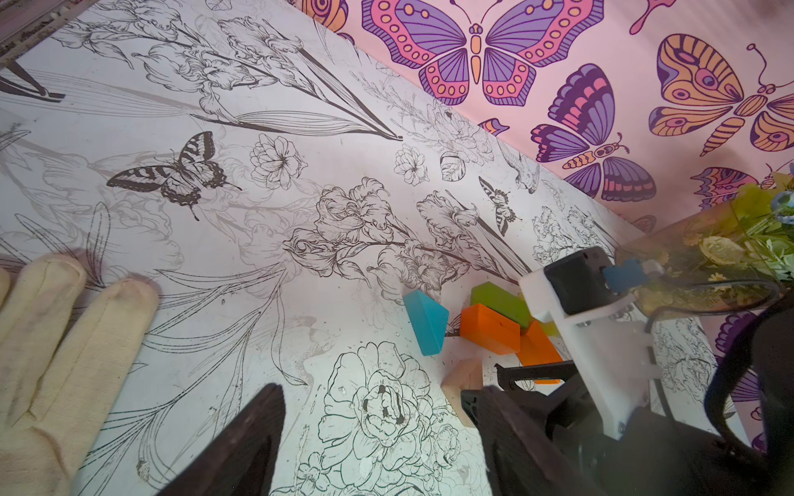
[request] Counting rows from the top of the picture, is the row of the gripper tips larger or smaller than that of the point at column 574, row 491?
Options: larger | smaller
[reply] smaller
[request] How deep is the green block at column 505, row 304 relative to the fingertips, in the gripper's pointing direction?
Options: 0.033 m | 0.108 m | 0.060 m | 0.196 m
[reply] 0.196 m
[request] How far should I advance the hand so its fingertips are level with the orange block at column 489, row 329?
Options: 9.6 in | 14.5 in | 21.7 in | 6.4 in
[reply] 6.4 in
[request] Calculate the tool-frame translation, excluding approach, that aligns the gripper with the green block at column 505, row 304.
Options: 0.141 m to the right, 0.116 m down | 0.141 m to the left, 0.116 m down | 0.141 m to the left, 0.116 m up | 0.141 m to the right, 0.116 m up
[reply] 0.141 m to the right, 0.116 m down
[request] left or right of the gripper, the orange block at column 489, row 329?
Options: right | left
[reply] right
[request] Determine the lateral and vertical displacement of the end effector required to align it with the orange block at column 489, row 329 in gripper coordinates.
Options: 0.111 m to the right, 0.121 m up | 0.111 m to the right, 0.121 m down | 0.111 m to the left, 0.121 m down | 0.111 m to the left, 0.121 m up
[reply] 0.111 m to the right, 0.121 m down
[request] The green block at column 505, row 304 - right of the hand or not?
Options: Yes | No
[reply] Yes
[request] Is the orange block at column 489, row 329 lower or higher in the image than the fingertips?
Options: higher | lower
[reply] higher
